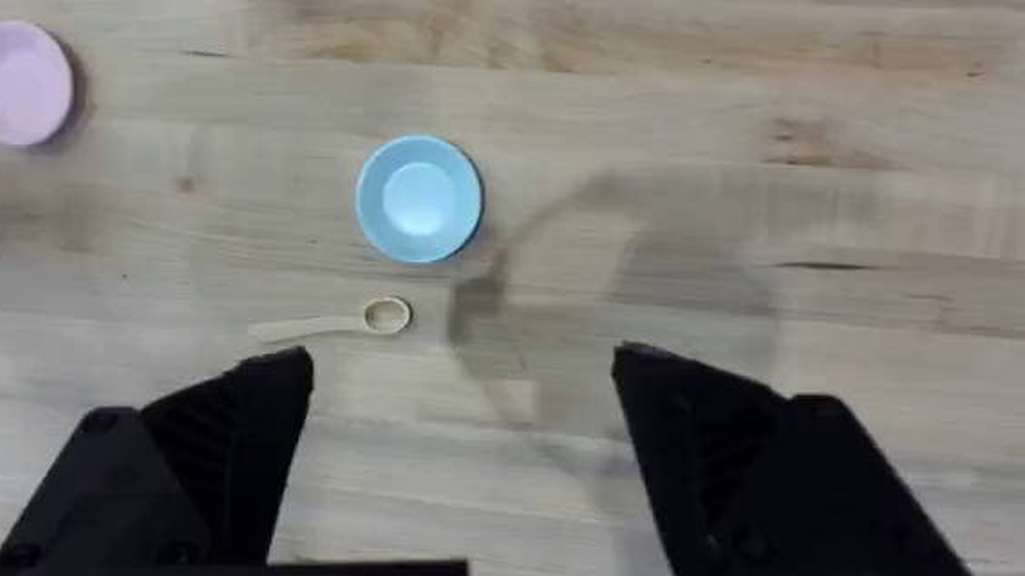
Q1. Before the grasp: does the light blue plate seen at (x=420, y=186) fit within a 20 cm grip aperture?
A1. Yes.

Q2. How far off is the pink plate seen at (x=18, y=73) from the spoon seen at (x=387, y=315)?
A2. 29.3 cm.

